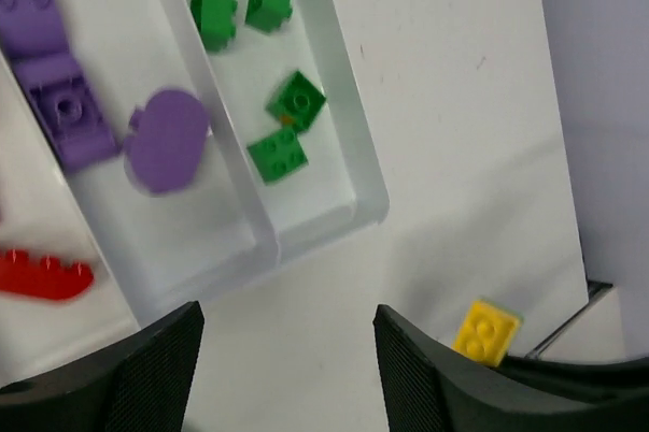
After rotating the picture half a turn, is the small square green brick at pixel (267,15) on the right or left of the yellow brick at pixel (490,328)?
=> right
Suppose a light puff of air blows the small square green brick at pixel (267,15) slightly toward the camera's left. Do the small square green brick at pixel (267,15) and the yellow brick at pixel (490,328) end up closer together or further apart?
=> further apart
Which of the yellow brick at pixel (490,328) or the small square green brick at pixel (267,15) has the larger y coordinate if y increases downward in the image?
=> the yellow brick
